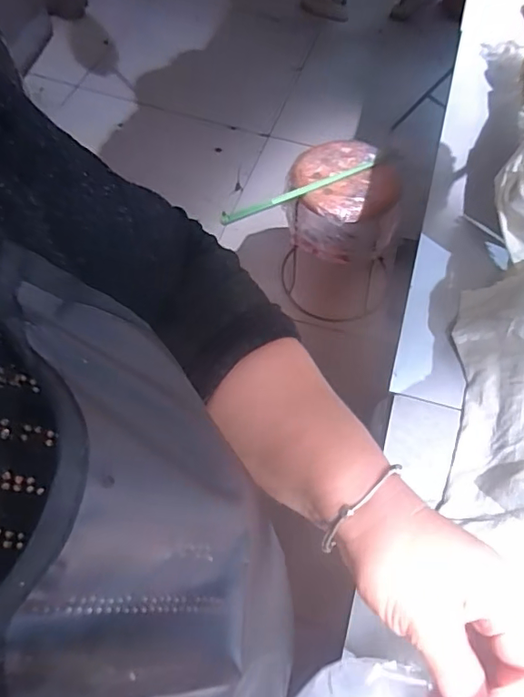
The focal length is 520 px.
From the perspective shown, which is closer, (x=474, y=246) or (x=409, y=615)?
(x=409, y=615)

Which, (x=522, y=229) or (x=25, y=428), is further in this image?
(x=522, y=229)

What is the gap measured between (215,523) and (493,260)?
0.651m

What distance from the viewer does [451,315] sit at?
0.667 metres

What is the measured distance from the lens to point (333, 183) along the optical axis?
1.395m

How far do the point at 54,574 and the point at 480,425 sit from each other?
1.717ft

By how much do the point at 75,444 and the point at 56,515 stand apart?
19mm

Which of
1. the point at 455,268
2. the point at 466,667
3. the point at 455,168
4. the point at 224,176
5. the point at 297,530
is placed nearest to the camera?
the point at 466,667

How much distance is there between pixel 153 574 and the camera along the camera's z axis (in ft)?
0.575

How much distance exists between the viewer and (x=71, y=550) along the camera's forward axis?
0.480 feet

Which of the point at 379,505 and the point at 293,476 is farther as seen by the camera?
the point at 293,476

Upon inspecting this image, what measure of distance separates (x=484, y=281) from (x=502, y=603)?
0.514 metres

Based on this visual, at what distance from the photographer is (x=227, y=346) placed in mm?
319

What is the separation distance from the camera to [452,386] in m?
0.617

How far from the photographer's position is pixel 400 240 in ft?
5.461

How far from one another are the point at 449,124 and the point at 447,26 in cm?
194.7

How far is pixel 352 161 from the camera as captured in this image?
143.0 centimetres

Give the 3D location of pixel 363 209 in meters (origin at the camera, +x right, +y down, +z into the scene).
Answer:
(0.287, -0.385, 1.412)

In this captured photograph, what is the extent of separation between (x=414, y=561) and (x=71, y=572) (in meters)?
0.176

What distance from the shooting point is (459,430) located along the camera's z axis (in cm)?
58.3

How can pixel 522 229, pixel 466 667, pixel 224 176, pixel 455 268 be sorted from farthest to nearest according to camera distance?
pixel 224 176
pixel 455 268
pixel 522 229
pixel 466 667

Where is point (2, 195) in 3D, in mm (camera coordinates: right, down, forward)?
(-83, -49, 180)

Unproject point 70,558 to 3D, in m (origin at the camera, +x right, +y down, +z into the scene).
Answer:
(-0.051, 0.057, 0.147)
